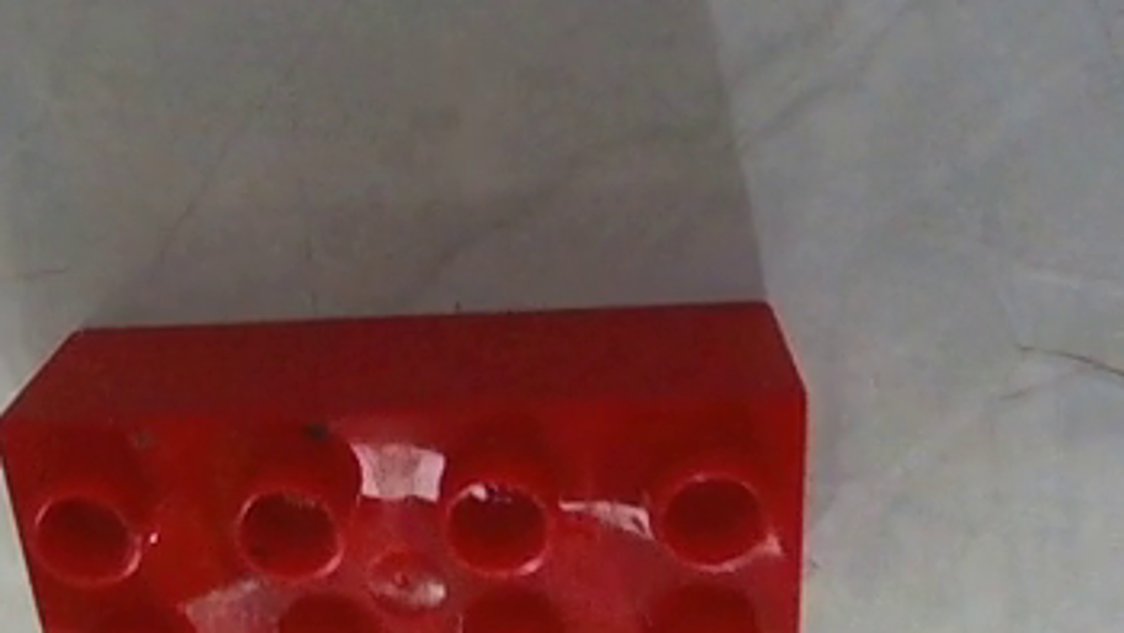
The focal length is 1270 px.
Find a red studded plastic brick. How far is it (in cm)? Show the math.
Pixel: (512, 525)
Endpoints: (25, 545), (801, 514)
Apparent span = √((801 − 25)² + (545 − 514)²) = 777 px
Real span ≈ 6.1 cm
Depth = focal length × real span ÷ apparent span = 1270 × 6.1 ÷ 777 = 10.0 cm
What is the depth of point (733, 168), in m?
0.107
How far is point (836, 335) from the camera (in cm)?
11.3
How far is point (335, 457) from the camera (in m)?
0.097
